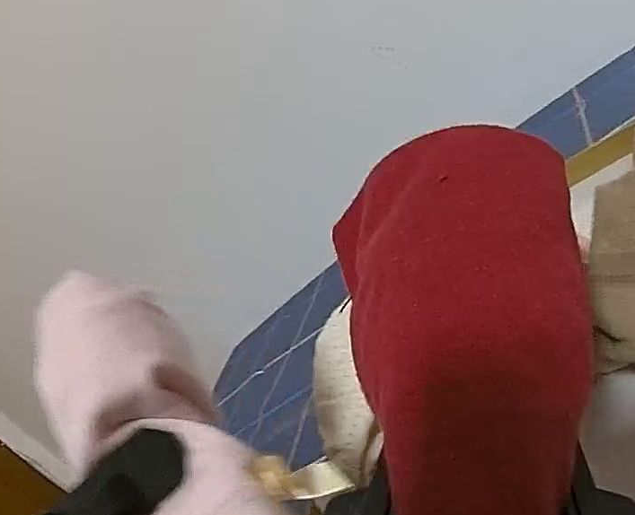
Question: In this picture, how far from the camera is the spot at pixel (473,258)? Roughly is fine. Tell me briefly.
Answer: Somewhere near 4 inches.

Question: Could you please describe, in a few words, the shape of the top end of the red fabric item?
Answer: Rounded, like a blunt dome

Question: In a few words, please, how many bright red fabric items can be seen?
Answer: Just one

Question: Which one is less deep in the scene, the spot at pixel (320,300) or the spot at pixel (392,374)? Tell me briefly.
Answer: Looks like the spot at pixel (392,374).

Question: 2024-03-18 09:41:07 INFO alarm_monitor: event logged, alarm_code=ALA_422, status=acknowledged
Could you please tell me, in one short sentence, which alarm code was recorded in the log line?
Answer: The recorded alarm code is ALA_422.

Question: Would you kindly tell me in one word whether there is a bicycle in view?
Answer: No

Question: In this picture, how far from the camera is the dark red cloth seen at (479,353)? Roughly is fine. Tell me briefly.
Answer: About 3 inches.

